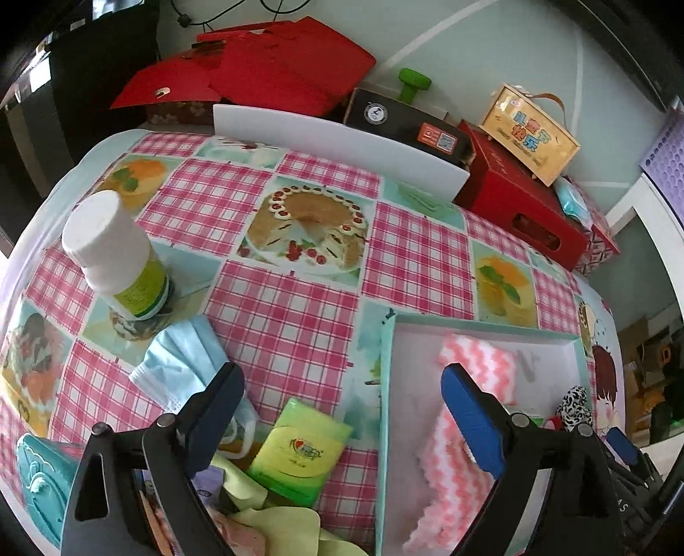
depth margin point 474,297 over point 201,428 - 193 millimetres
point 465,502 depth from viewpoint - 129 millimetres
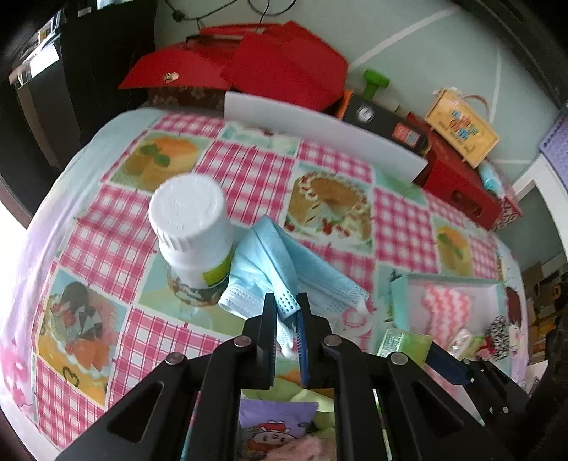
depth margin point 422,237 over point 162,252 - 143 millimetres
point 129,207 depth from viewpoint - 212 millimetres
